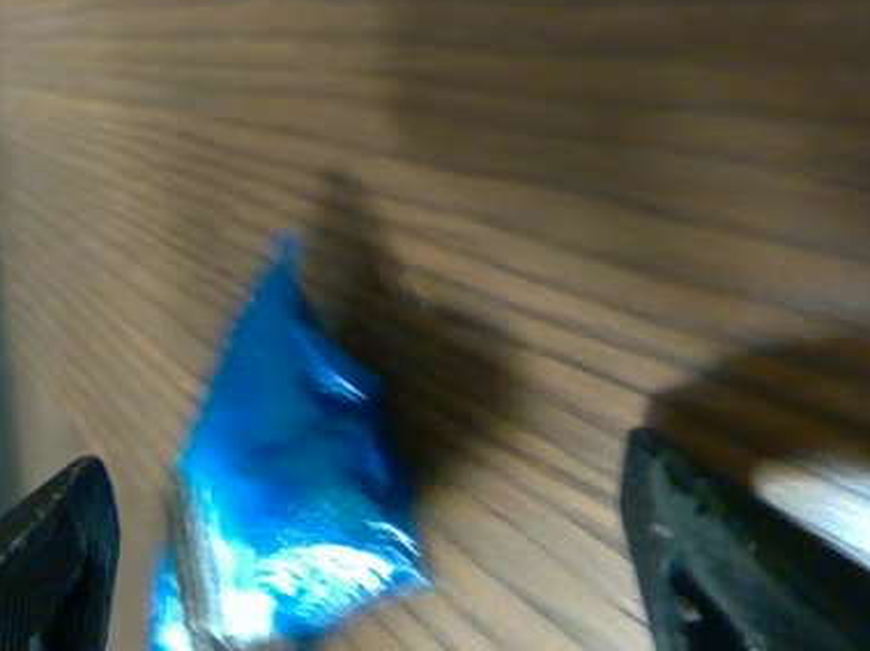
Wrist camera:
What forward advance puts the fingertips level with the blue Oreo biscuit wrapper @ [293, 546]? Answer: That'd be 9 mm.
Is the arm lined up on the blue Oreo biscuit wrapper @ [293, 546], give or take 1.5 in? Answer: Yes.
